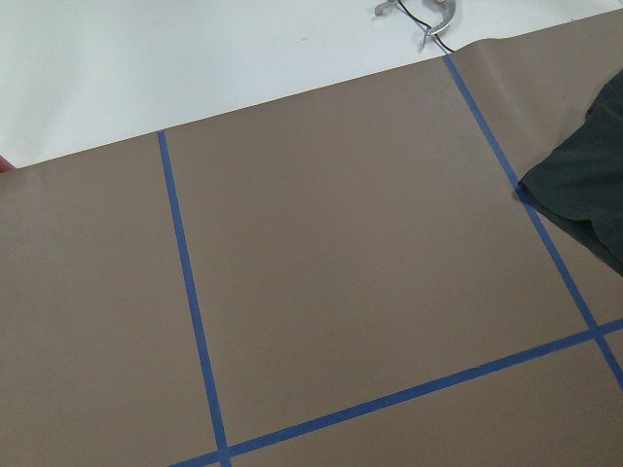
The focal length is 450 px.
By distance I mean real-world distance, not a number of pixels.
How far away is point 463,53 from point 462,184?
0.208 meters

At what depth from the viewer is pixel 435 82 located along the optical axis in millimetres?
611

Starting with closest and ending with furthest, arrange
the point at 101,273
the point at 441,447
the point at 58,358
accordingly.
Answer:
the point at 441,447, the point at 58,358, the point at 101,273

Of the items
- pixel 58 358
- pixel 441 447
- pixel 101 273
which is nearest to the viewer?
pixel 441 447

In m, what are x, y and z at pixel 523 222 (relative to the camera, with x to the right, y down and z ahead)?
(0.246, -0.016, 0.528)

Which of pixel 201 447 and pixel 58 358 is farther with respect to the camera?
pixel 58 358

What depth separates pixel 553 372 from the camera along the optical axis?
461 millimetres

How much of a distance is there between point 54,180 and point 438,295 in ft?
1.610

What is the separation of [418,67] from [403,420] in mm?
453

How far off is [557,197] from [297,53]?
47.7 centimetres

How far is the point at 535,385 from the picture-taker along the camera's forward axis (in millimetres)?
457

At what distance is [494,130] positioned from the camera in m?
0.578

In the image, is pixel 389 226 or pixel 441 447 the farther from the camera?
pixel 389 226

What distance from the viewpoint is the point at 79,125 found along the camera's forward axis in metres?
0.720

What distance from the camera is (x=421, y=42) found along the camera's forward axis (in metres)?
0.777

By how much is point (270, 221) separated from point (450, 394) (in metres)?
0.273

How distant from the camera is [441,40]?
77.7cm

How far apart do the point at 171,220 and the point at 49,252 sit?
14.8 centimetres

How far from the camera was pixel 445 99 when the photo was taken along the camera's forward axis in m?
0.600

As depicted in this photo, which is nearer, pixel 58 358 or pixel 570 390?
pixel 570 390

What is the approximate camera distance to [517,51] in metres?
0.627

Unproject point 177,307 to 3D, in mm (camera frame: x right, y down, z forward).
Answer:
(-149, 80, 504)

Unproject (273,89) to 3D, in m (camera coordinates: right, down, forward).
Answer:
(-0.064, -0.242, 0.743)
